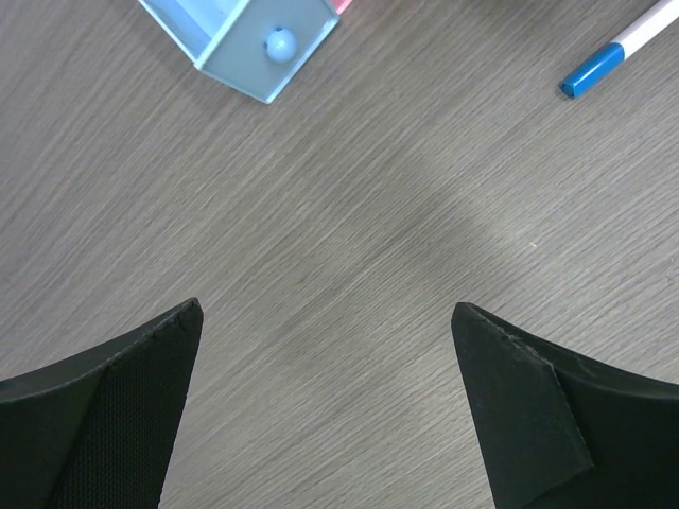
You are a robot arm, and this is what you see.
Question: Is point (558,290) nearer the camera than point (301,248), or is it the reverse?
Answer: Point (558,290), it seems.

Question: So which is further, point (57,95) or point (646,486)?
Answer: Point (57,95), by depth.

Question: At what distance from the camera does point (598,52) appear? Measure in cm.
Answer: Depth: 22.8 centimetres.

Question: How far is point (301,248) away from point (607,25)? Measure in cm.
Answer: They're about 22.0 centimetres apart.

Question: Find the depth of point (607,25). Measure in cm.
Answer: It's about 22.8 centimetres away.

